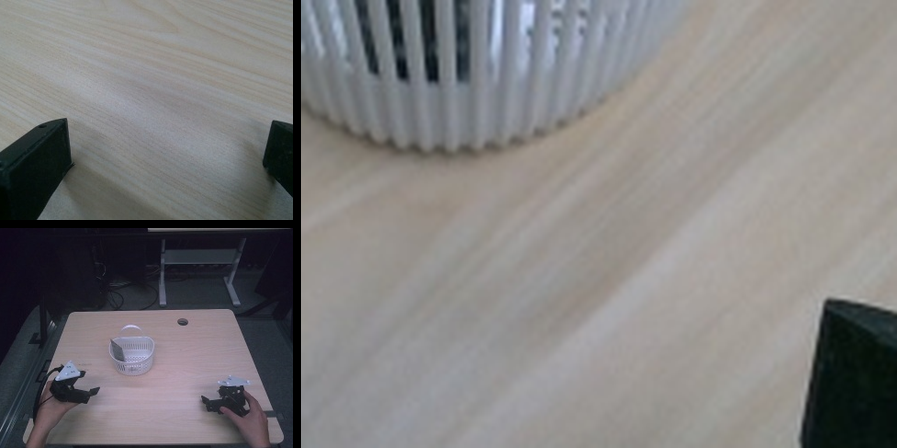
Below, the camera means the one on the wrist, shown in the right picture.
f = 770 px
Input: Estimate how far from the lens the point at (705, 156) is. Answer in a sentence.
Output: The range from the camera to the point at (705, 156) is 23.8 centimeters.
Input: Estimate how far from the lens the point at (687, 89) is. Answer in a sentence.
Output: The range from the camera to the point at (687, 89) is 25.4 centimeters.
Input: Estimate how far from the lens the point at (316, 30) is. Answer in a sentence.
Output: The range from the camera to the point at (316, 30) is 19.1 centimeters.
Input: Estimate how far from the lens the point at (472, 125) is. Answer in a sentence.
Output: The range from the camera to the point at (472, 125) is 21.3 centimeters.
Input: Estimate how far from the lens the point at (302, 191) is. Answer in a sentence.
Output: The range from the camera to the point at (302, 191) is 21.3 centimeters.
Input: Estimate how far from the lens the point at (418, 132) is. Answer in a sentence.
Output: The range from the camera to the point at (418, 132) is 21.4 centimeters.
